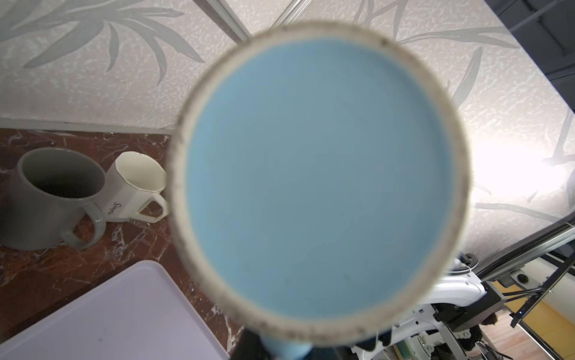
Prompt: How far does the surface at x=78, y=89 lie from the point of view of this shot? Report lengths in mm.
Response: 412 mm

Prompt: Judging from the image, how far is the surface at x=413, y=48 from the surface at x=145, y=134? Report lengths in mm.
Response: 846 mm

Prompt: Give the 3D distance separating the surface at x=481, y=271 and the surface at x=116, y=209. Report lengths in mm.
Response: 1016 mm

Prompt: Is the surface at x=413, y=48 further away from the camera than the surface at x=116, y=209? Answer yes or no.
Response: yes

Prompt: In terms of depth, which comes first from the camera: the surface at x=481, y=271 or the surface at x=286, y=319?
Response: the surface at x=286, y=319

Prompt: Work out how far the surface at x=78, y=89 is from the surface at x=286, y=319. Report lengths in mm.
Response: 593 mm

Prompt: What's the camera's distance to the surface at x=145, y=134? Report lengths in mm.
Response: 583 mm

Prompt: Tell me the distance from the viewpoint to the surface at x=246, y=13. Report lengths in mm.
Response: 559 mm

